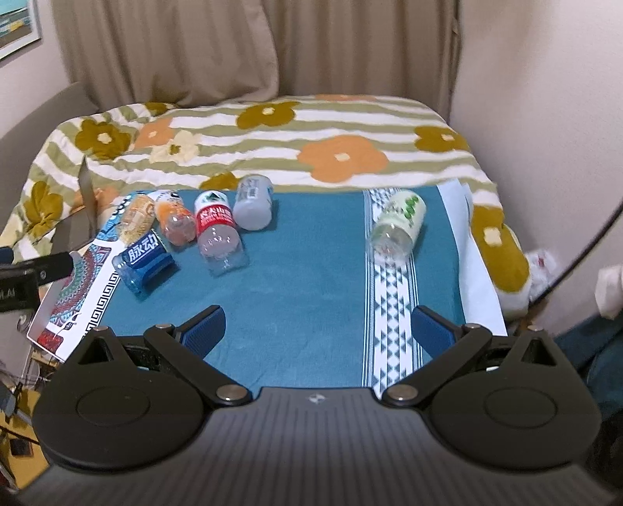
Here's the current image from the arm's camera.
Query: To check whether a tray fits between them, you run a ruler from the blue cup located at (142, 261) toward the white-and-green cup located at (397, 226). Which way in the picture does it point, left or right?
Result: right
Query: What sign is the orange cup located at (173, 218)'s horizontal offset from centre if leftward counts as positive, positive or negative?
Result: positive
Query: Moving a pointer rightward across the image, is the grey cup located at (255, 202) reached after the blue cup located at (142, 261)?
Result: yes
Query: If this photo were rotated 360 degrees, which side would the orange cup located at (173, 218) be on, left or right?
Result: left
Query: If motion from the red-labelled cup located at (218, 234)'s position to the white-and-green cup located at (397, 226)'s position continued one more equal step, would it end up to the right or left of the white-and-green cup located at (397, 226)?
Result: right
